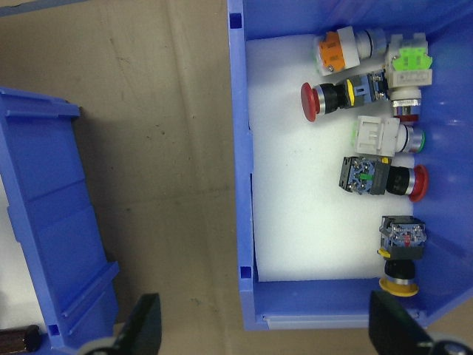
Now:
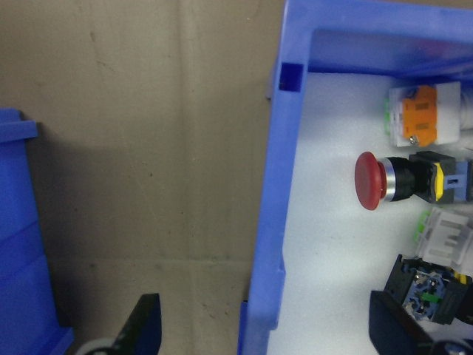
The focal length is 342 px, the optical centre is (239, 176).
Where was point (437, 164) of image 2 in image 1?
[347, 80]
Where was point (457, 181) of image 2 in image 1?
[363, 89]
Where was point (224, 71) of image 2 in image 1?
[204, 51]
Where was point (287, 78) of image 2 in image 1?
[234, 21]
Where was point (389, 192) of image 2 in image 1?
[321, 106]
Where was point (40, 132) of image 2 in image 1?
[81, 113]
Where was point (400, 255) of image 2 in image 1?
[345, 157]
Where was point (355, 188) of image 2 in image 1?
[304, 113]
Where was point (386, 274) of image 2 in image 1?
[339, 173]
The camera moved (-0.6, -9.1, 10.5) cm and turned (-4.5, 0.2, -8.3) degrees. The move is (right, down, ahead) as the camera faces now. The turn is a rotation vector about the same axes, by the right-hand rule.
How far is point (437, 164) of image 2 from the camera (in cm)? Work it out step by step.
Same point in image 1: (347, 80)
Lens distortion: small
With the camera's turn undone = (347, 80) rotated by (4.5, -0.2, 8.3) degrees = (363, 68)
Disparity in y = 68 − 164 = -96 px
Pixels from centre = 68 − 176 = -108 px
Depth = (focal length × move down − pixels from centre × move ahead) ÷ disparity = (342 × (-9.1) − (-108) × 10.5) ÷ (-96) = (-3112.2 − (-1134)) ÷ (-96) = -1978.2 ÷ (-96) = 20.6 cm
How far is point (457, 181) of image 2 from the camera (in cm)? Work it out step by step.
Same point in image 1: (363, 89)
Lens distortion: small
With the camera's turn undone = (363, 89) rotated by (4.5, -0.2, 8.3) degrees = (378, 79)
Disparity in y = 79 − 181 = -102 px
Pixels from centre = 79 − 176 = -97 px
Depth = (focal length × move down − pixels from centre × move ahead) ÷ disparity = (342 × (-9.1) − (-97) × 10.5) ÷ (-102) = (-3112.2 − (-1018.5)) ÷ (-102) = -2093.7 ÷ (-102) = 20.5 cm
